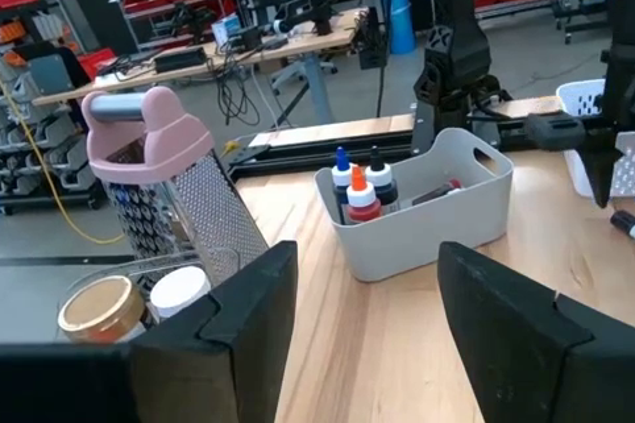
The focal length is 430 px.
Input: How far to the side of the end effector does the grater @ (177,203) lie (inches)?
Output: 5.8 in to the left
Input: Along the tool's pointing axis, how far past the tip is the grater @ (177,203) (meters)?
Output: 0.249 m
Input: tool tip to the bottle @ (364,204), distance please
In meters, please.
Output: 0.303 m
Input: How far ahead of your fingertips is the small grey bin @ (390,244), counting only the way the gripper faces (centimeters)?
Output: 27.7 cm
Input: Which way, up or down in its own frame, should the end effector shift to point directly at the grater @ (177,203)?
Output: Down
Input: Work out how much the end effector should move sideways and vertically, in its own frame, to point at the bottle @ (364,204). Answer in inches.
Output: 0.8 in to the right, then 3.9 in down
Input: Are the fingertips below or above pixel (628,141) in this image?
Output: Below
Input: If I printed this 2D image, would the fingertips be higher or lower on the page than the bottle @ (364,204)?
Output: Lower
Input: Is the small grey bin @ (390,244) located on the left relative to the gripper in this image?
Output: No
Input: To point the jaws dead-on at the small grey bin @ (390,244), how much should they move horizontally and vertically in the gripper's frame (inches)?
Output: 1.8 in to the right, then 5.4 in down
